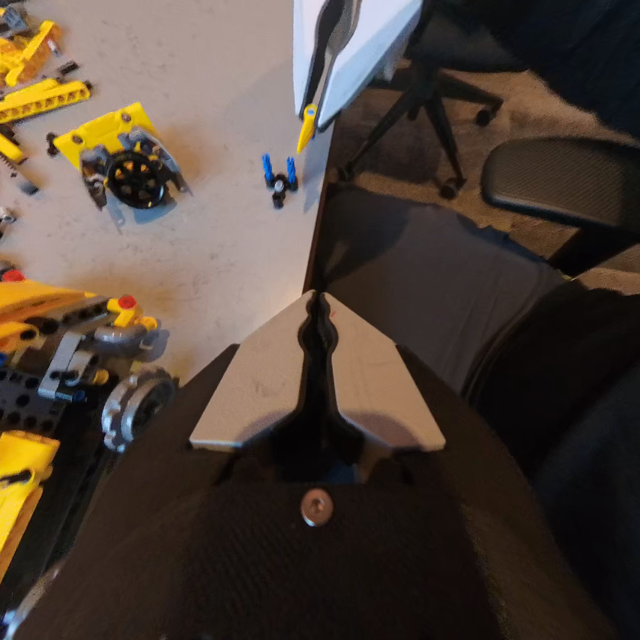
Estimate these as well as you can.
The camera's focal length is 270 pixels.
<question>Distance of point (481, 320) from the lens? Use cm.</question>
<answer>26.4</answer>
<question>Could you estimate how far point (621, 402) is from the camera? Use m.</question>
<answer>0.154</answer>
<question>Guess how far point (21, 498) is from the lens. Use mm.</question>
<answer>107</answer>
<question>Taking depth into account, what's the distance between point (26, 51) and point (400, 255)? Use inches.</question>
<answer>14.2</answer>
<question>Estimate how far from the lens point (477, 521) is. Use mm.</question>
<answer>49</answer>
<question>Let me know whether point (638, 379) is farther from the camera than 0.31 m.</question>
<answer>nope</answer>
